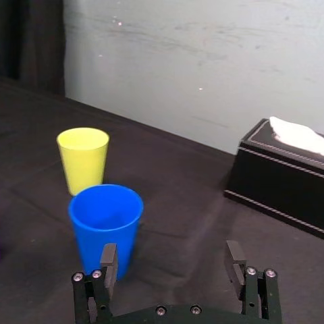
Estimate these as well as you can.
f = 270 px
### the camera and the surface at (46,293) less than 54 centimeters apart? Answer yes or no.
yes

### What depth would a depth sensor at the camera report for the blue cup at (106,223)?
Somewhere near 28.0 centimeters.

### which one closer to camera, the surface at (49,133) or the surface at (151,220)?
Going with the surface at (151,220).

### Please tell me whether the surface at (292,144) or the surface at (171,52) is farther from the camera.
The surface at (171,52), I'd say.

